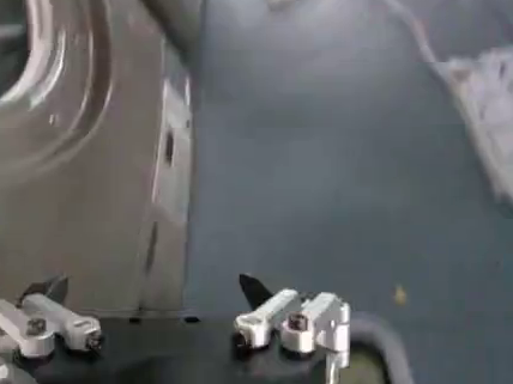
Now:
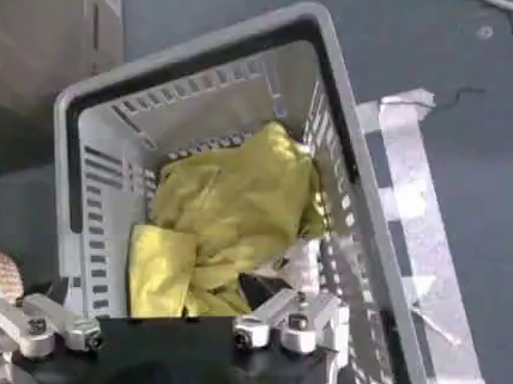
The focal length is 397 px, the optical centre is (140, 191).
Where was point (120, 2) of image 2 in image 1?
[186, 215]
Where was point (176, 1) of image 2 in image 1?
[243, 221]
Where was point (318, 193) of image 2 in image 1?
out of view
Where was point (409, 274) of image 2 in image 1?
out of view
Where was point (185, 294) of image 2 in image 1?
out of view
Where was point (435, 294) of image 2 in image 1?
out of view
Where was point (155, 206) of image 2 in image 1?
out of view
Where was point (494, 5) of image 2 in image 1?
out of view
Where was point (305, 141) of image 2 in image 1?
out of view
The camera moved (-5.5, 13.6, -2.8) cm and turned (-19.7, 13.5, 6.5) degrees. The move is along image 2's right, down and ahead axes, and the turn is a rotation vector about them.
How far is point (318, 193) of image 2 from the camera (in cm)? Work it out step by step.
Match in image 1: out of view, so can't triangulate
Depth ≈ 47.7 cm
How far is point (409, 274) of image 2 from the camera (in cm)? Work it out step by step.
Match in image 1: out of view, so can't triangulate
Depth ≈ 46.7 cm
